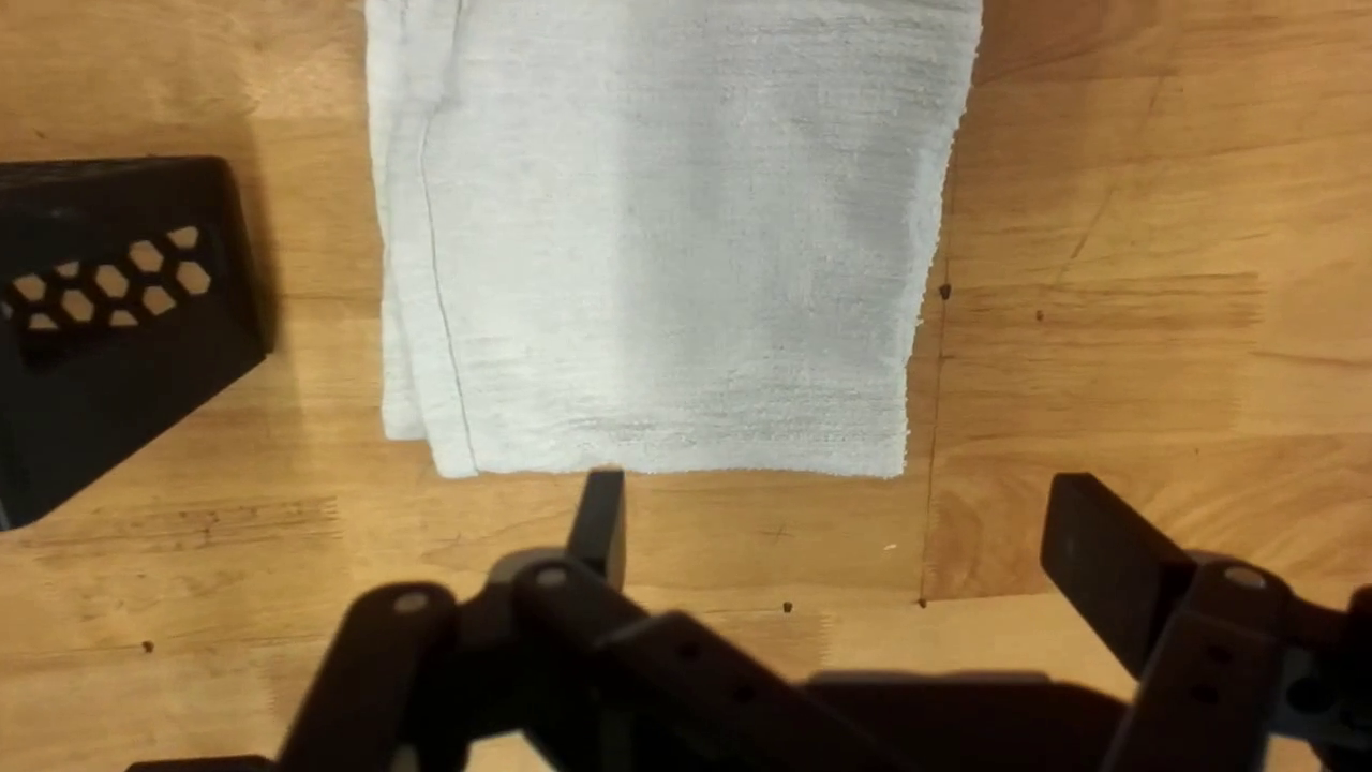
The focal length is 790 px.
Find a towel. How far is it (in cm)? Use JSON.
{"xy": [665, 236], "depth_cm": 28.3}
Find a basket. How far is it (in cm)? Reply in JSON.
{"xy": [119, 376], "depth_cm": 22.8}
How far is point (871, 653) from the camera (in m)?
0.39
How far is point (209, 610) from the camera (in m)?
0.36
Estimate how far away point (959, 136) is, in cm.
29.5
